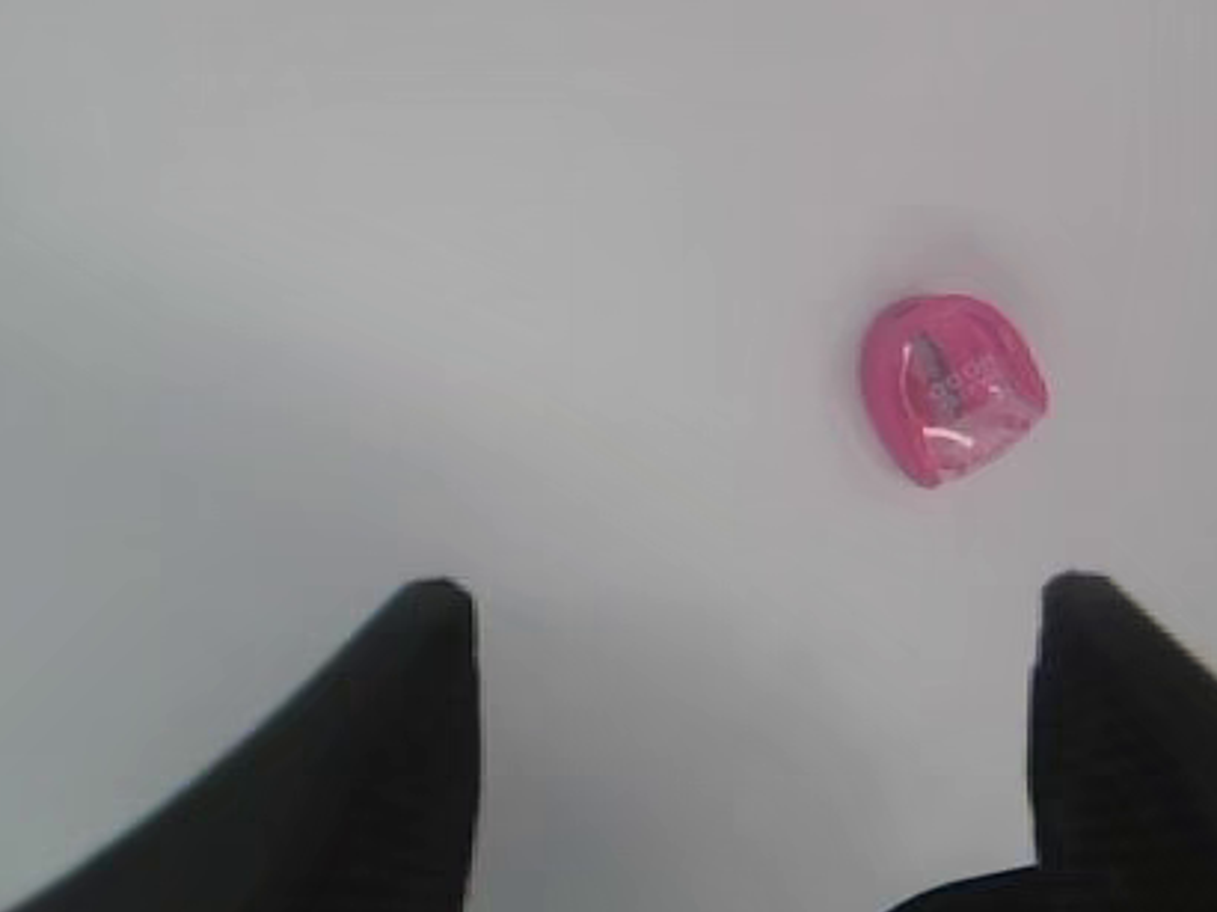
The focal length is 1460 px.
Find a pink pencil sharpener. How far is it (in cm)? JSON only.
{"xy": [954, 393], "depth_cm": 32.3}
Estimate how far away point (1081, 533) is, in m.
0.349
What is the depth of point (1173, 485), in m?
0.357
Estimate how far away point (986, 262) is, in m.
0.343
